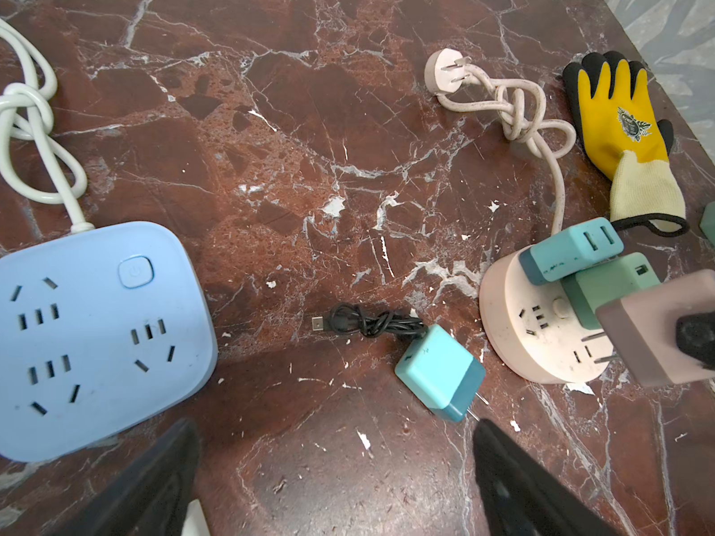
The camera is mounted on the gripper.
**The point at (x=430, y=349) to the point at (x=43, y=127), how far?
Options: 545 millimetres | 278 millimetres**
278 millimetres

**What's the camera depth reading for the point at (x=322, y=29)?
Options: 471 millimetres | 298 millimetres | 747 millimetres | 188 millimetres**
298 millimetres

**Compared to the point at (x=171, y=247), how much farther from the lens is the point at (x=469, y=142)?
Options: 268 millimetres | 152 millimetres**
152 millimetres

